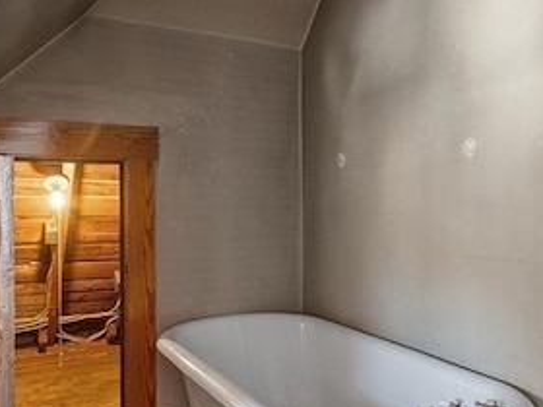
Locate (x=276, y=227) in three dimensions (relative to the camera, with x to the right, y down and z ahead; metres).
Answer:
(0.05, 0.15, 3.31)

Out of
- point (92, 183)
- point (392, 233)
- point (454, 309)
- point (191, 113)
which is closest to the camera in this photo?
point (454, 309)

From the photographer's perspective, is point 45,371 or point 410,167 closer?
point 410,167

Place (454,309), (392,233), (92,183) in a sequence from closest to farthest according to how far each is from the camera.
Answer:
(454,309)
(392,233)
(92,183)

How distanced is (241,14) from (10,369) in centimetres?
213

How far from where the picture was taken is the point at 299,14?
3205mm

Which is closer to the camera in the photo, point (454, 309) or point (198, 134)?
point (454, 309)

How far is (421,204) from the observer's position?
237 cm

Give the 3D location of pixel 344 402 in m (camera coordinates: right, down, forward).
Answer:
(0.36, 0.95, 2.59)

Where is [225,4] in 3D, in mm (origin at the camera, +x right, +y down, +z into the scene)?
(-241, -1119, 3061)

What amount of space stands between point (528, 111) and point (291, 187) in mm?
1717

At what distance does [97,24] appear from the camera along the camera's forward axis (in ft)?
9.49

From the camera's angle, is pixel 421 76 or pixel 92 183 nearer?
pixel 421 76

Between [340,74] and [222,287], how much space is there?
1393 mm

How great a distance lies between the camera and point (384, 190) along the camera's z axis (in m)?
2.62

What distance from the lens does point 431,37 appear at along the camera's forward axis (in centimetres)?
229

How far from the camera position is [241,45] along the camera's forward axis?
322 centimetres

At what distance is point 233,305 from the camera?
3214mm

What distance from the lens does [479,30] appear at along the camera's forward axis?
2.04 metres

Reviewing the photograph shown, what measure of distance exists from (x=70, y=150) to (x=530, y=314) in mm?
2252

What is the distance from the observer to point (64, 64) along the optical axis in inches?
112

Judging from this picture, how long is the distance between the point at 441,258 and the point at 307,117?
139 cm

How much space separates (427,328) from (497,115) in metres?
0.97
